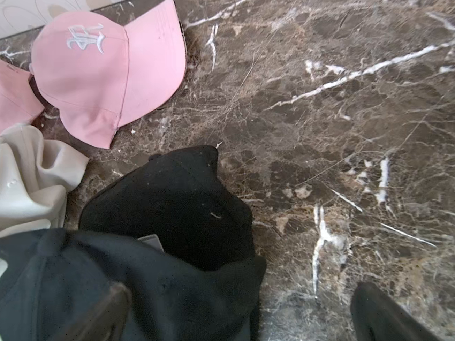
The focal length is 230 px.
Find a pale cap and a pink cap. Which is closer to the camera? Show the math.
Pale cap: at (17, 171), depth ≈ 26.9 cm
Pink cap: at (105, 70), depth ≈ 29.9 cm
Comparison: 26.9 < 29.9
Closer to the camera: pale cap
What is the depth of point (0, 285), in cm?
14.8
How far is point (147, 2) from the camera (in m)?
0.404
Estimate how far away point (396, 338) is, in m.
0.071
